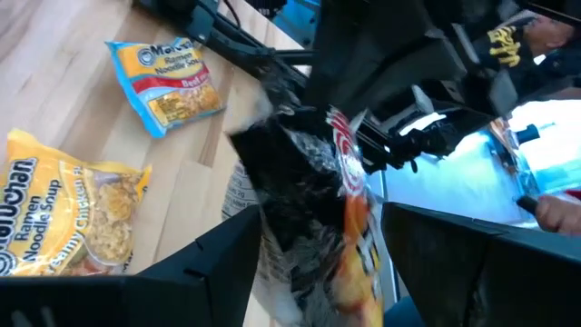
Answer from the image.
<question>If the photo were cut along a vertical line running between the yellow packet at (71, 199) and the light-blue Maruchan packet at (162, 72), which piece would hold the yellow packet at (71, 199), the right or left one?</question>
<answer>left</answer>
<question>If the goal is to get the yellow packet at (71, 199) nearer the photo's vertical midline, should I tap its right or left side?</question>
<answer>left</answer>
<question>Is a right pan the correct fix for the light-blue Maruchan packet at (162, 72) being off-centre?</question>
<answer>no</answer>
